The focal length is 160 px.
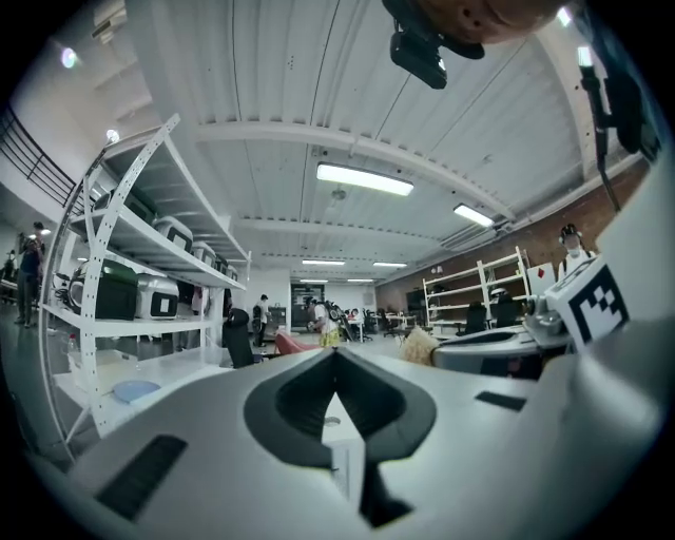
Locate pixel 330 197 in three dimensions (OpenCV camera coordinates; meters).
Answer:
(-0.096, -1.199, 2.524)

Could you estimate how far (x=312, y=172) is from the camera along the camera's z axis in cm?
198.3

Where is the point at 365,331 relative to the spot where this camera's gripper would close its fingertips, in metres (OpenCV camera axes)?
(1.094, 2.323, 5.648)

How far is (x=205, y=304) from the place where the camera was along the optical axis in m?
1.858

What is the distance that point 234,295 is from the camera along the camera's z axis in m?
5.021

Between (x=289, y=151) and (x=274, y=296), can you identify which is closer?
(x=289, y=151)

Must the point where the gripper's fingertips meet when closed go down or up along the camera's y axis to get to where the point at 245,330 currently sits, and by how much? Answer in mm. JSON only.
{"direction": "down", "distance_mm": 620}

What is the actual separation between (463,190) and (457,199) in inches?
23.78

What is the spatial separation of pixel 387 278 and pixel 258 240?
15.975ft

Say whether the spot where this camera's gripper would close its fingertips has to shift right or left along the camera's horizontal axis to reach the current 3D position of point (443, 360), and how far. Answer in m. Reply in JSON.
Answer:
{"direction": "right", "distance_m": 0.098}

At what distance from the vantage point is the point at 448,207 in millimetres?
2645

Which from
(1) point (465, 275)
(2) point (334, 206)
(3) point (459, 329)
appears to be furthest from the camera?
(1) point (465, 275)

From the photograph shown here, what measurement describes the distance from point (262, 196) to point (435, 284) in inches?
210.44

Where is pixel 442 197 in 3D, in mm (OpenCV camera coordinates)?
(1905, -1289, 2410)

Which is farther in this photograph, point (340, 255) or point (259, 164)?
point (340, 255)

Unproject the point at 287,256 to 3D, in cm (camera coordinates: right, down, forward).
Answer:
(-155.5, -39.7, 491.5)

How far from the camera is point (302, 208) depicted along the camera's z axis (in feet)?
9.070

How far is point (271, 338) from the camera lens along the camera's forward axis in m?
5.094

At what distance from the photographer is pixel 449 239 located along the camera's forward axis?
382.5cm

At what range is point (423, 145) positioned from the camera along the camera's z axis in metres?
1.497

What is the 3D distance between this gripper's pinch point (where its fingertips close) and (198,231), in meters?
1.868

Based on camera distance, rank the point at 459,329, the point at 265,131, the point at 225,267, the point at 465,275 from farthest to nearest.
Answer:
the point at 465,275, the point at 459,329, the point at 225,267, the point at 265,131

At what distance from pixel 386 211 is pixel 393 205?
22.7cm

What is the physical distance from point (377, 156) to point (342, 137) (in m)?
0.433

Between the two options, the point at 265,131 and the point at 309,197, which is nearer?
the point at 265,131

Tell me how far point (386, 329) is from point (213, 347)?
547.7cm

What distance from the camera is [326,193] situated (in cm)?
242.5
